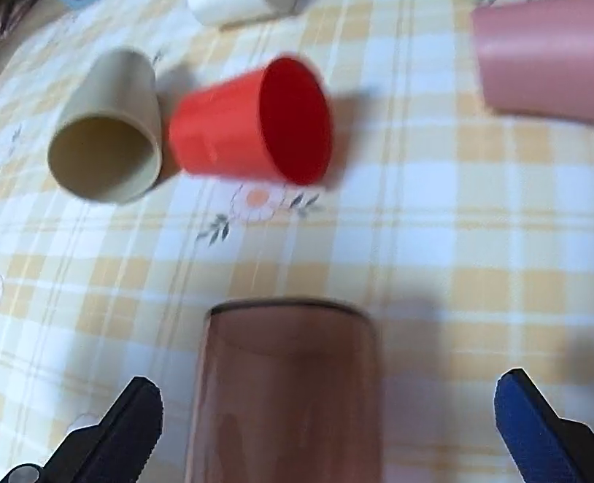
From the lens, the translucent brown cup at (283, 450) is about 115 mm away.
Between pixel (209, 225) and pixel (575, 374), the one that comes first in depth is pixel (575, 374).
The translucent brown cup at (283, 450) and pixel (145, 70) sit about 268 mm from each other.
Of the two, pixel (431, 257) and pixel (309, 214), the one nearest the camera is pixel (431, 257).
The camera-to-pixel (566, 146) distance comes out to 191 mm.
